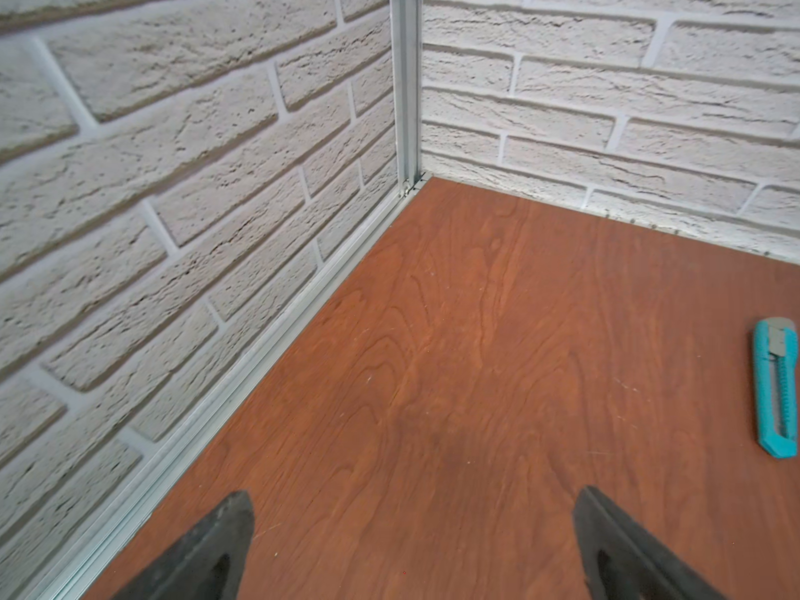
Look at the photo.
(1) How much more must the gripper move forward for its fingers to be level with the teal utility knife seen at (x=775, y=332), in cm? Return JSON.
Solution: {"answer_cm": 22.8}
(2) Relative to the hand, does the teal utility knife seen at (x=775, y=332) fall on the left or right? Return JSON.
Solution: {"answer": "right"}
